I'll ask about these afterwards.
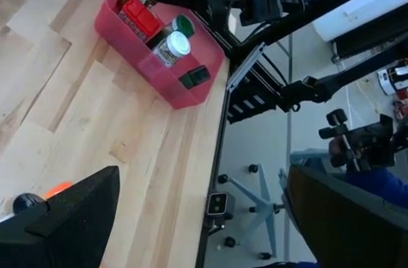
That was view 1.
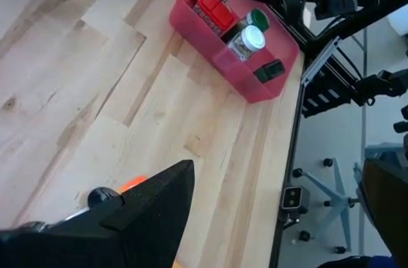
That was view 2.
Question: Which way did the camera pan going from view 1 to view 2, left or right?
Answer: Left.

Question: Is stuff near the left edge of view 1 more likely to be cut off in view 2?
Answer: No.

